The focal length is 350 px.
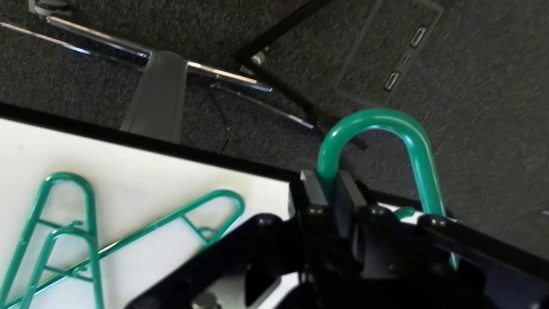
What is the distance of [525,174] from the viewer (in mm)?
1507

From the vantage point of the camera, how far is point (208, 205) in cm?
35.3

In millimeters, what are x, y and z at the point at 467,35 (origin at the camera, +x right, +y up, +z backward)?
(602, 375, -1129)

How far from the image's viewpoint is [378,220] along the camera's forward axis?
122 millimetres

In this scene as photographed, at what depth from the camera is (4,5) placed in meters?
0.847

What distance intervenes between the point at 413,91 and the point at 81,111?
41.77 inches

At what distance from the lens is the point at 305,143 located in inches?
47.81

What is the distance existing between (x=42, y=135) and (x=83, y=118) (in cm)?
84.8

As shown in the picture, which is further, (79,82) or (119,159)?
(79,82)

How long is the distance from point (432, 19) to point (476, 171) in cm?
68.4

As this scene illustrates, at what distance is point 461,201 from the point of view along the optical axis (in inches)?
59.74

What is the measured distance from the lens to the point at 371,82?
3.770 feet

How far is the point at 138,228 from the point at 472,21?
1.168 metres

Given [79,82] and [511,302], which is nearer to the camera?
[511,302]

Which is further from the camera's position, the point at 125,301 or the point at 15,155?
the point at 125,301

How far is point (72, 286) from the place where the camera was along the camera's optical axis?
376mm

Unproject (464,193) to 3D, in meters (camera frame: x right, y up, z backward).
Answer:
(0.783, -0.163, -1.499)

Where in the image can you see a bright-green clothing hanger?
(378, 116)
